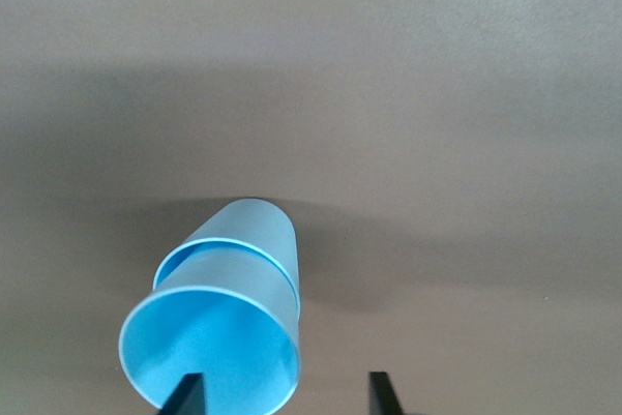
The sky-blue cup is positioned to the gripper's left.
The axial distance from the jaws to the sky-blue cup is 71 millimeters.
